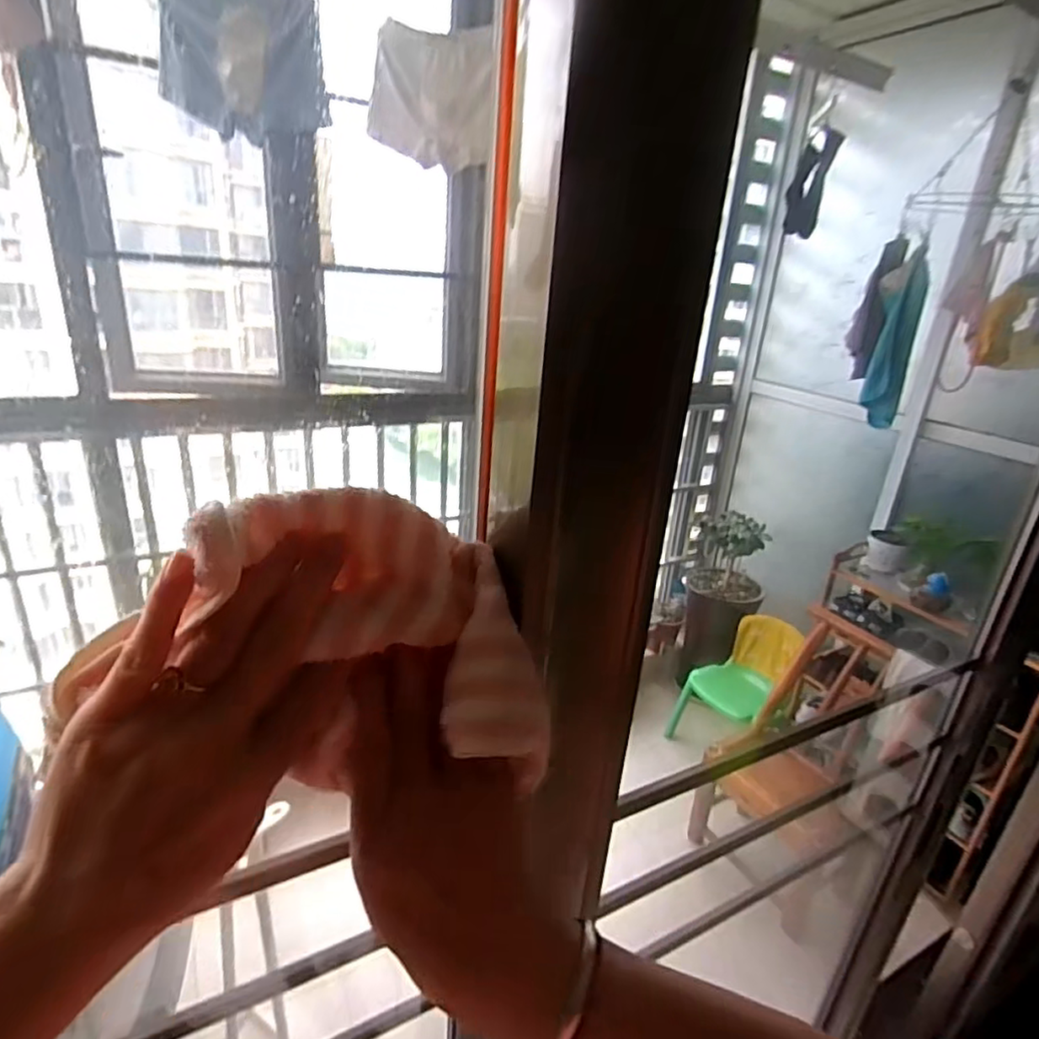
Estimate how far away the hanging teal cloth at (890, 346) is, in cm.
142.0
